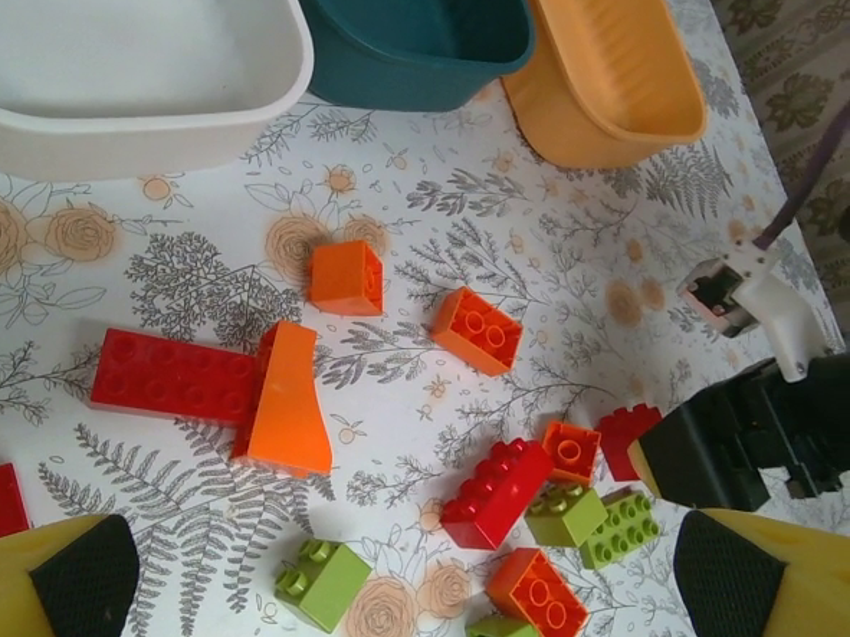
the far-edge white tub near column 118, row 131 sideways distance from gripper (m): left: 0.106
